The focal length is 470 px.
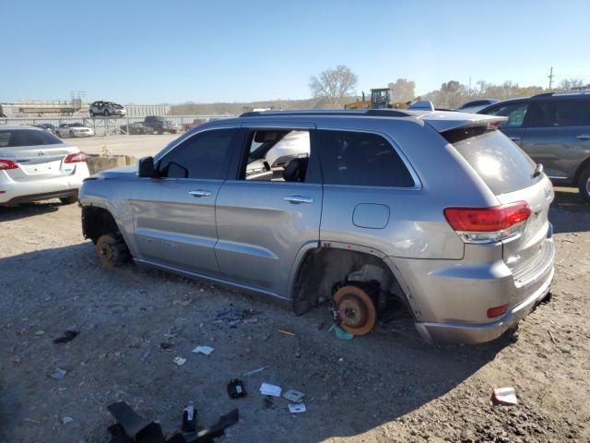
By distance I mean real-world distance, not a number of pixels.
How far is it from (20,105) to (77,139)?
44.7 m

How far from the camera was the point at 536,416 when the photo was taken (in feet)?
9.27

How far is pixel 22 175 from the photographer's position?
780 centimetres

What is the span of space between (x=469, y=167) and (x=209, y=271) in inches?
99.3

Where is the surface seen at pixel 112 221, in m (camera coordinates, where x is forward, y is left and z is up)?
(5.70, 2.23, -0.01)

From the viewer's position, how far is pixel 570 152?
8.03m

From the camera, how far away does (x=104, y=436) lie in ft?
8.93

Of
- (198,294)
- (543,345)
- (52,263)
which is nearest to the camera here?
(543,345)

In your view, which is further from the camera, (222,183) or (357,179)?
(222,183)

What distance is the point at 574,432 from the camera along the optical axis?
2.69 metres

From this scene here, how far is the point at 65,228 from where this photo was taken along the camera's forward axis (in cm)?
751

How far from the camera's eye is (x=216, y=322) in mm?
4117

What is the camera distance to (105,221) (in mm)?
5770

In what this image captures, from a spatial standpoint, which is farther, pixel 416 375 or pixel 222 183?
pixel 222 183

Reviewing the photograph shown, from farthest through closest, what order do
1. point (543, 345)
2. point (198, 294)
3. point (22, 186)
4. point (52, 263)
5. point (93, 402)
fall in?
point (22, 186) → point (52, 263) → point (198, 294) → point (543, 345) → point (93, 402)

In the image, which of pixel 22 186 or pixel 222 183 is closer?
pixel 222 183

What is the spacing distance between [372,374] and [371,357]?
21 centimetres

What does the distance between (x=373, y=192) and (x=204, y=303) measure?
2129 millimetres

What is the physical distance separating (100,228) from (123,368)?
9.22 ft

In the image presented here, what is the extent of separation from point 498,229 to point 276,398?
179 cm

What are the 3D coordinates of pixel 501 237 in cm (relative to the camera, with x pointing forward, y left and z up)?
(293, -130, -10)

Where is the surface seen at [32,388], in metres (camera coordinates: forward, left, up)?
(3.22, 1.81, -1.15)

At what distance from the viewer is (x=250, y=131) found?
416 cm
